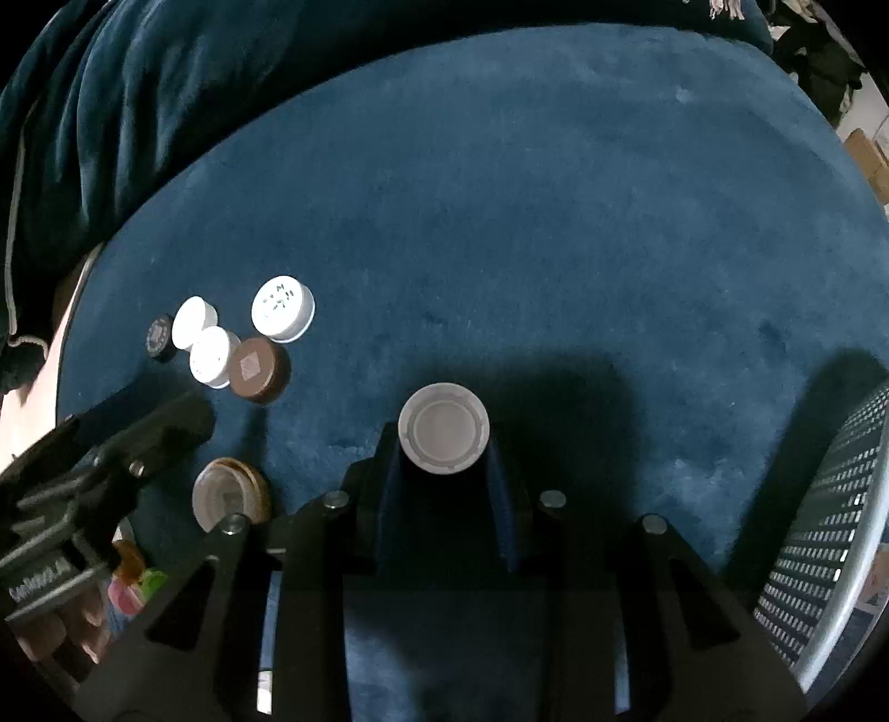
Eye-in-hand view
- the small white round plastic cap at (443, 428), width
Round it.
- Just about 3cm.
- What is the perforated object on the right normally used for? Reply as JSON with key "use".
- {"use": "holding or storing items"}
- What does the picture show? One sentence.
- A black gripper is positioned around a pale round cap on a blue fabric surface, with other caps to the left and a perforated basket to the right.
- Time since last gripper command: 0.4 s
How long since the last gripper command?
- The last gripper command was 0.4 s ago.
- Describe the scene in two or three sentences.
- A black gripper reaches over a soft blue surface, with a pale round cap between its fingers. More round caps in white, brown and black lie in a group to the left. Part of a grey perforated basket shows at the right edge, and dark blue fabric lies along the top.
